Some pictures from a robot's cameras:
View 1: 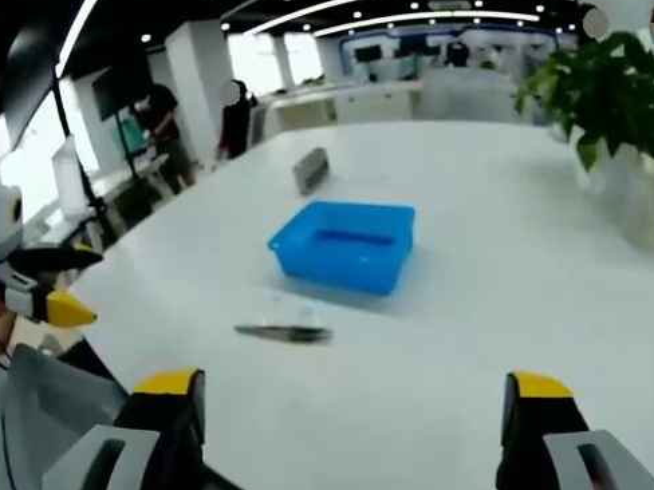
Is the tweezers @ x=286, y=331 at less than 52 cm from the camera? yep
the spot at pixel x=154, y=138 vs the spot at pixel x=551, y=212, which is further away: spot at pixel x=154, y=138
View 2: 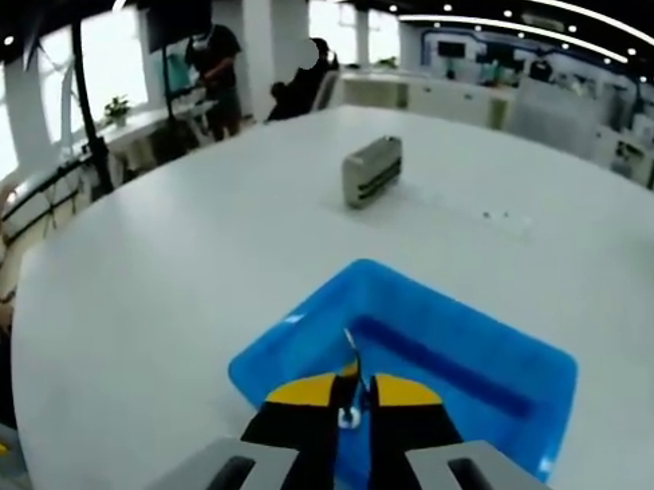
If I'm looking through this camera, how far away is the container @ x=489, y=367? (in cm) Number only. 15.4
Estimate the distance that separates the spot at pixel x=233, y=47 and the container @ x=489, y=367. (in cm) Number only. 255.9
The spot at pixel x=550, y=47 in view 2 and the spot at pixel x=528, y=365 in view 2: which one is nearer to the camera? spot at pixel x=528, y=365 in view 2
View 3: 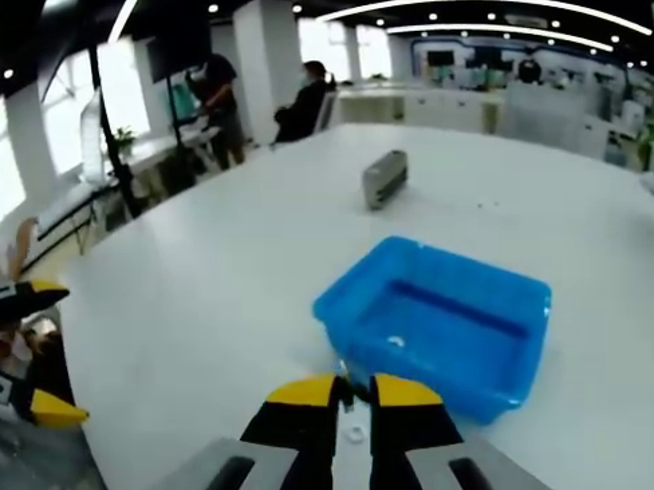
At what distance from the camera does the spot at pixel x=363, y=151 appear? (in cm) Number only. 72.6
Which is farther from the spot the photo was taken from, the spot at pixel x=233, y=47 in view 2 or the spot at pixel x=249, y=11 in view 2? spot at pixel x=249, y=11 in view 2
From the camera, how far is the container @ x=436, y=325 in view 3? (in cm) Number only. 24.3
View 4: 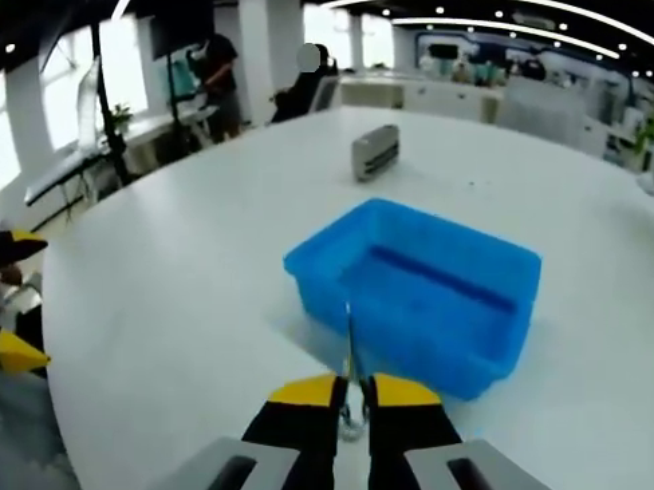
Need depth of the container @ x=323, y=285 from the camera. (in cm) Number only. 19.4
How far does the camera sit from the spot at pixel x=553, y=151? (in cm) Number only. 56.0
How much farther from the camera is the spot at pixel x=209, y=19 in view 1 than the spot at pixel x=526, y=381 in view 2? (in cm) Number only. 266.9
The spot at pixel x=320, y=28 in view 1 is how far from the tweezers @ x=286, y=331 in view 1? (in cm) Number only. 643.7
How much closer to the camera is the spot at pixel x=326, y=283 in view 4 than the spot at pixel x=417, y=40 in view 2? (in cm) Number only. 440.7
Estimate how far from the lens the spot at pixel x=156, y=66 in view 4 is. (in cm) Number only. 280.7
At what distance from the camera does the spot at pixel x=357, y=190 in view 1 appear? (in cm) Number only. 56.8
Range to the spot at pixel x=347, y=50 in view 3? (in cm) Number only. 480.2
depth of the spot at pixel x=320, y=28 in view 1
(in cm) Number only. 475.0
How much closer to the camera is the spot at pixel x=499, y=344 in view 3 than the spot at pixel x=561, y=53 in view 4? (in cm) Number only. 258.1
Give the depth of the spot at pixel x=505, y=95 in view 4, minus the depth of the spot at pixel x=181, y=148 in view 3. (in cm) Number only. -51.0
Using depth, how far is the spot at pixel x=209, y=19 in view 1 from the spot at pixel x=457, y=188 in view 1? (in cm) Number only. 428.8
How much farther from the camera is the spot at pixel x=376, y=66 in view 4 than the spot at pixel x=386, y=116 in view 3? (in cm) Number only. 108.6
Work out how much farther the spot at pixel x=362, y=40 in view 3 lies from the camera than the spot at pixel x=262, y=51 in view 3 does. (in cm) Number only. 174.1
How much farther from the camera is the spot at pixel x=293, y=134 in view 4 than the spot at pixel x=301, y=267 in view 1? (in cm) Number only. 37.0
